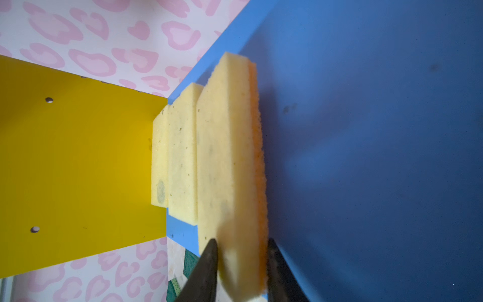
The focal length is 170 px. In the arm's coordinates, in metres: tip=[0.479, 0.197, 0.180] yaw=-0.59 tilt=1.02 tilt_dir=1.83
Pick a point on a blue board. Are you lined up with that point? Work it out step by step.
Blue board: at (371, 70)
Where the gripper would land if lowered straight down: (238, 248)
Offset right in the picture ≈ 0.063 m
Offset up in the picture ≈ 0.078 m
Picture right, in the arm's axes = (cos(yaw), sin(yaw)) = (cos(-0.59), sin(-0.59)) = (0.831, -0.556)
Picture up, in the arm's axes = (-sin(yaw), cos(yaw)) = (0.556, 0.831)
Move = offset right × picture right + offset up × picture up = 0.063 × (0.831, -0.556) + 0.078 × (0.556, 0.831) = (0.096, 0.030) m
Goal = tip + move = (0.479, 0.197) + (0.096, 0.030) = (0.575, 0.227) m
Length of the move = √(0.096² + 0.030²) = 0.101 m
Lined up (within 0.02 m)? 0.101 ≥ 0.02, so no
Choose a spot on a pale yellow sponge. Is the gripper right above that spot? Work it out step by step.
Pale yellow sponge: at (182, 129)
Where the gripper would land if lowered straight down: (238, 248)
Offset right in the picture ≈ -0.078 m
Offset up in the picture ≈ 0.079 m
Picture right, in the arm's axes = (cos(yaw), sin(yaw)) = (cos(-0.59), sin(-0.59)) = (0.831, -0.556)
Picture up, in the arm's axes = (-sin(yaw), cos(yaw)) = (0.556, 0.831)
Move = offset right × picture right + offset up × picture up = -0.078 × (0.831, -0.556) + 0.079 × (0.556, 0.831) = (-0.021, 0.109) m
Goal = tip + move = (0.479, 0.197) + (-0.021, 0.109) = (0.458, 0.306) m
Length of the move = √((-0.021)² + 0.109²) = 0.111 m
Lined up (within 0.02 m)? 0.111 ≥ 0.02, so no
